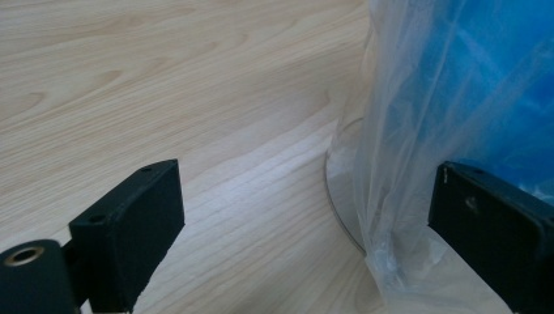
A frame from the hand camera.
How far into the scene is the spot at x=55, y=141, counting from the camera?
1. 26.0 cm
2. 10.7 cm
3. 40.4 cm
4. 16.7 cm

4. 16.7 cm

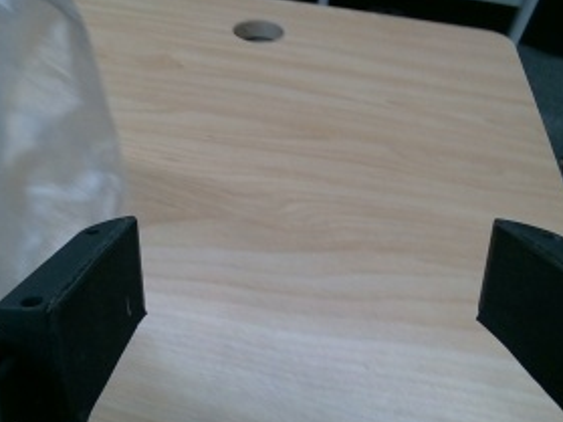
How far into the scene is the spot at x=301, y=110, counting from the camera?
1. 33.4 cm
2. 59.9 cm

1. 33.4 cm

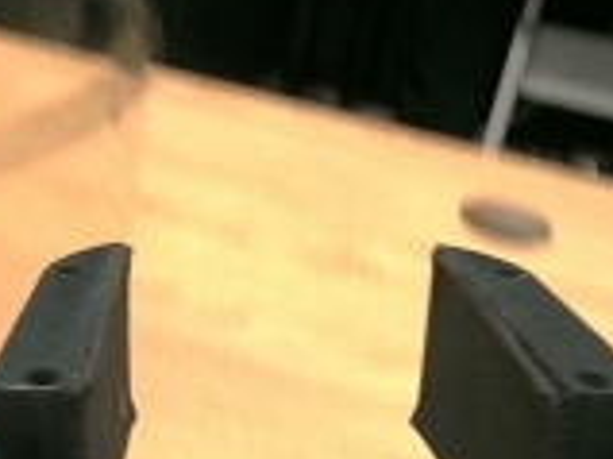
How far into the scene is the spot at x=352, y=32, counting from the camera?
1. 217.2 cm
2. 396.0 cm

1. 217.2 cm

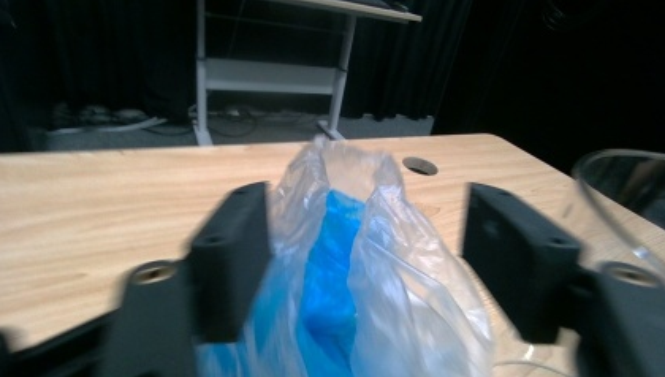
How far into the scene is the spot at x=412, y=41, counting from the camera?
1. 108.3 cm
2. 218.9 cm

2. 218.9 cm

